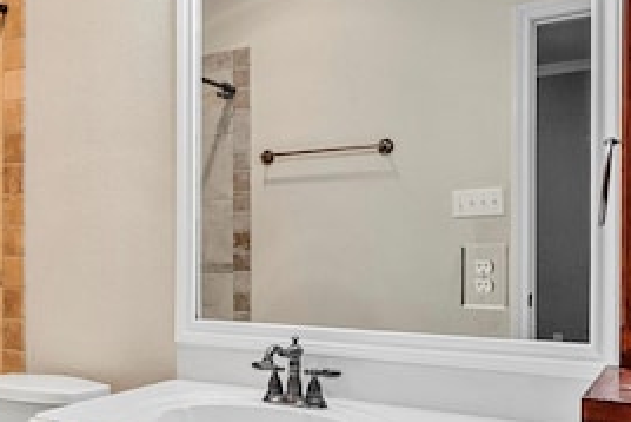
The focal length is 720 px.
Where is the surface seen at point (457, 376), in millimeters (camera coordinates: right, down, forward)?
(275, 334, 1498)

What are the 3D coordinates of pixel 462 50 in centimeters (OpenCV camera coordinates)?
(29, -33, 157)

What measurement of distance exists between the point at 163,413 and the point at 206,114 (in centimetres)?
77

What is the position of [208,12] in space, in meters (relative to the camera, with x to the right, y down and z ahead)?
(-0.28, -0.50, 1.82)

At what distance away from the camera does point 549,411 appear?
142 centimetres

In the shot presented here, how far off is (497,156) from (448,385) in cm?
47

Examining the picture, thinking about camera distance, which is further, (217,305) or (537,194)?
(217,305)

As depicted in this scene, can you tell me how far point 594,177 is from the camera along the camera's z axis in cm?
143

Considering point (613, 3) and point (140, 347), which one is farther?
point (140, 347)

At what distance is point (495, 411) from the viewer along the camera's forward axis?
4.78 feet

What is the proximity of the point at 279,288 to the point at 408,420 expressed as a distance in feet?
1.51

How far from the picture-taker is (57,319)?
6.70ft

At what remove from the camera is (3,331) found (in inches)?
84.5

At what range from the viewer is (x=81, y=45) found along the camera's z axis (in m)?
2.04

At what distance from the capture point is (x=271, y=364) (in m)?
1.57

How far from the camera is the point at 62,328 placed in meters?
2.03

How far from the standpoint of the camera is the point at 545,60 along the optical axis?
148 cm

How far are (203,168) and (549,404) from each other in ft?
3.11

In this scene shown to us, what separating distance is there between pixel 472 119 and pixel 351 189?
0.98 ft

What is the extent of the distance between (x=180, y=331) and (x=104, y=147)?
58 cm
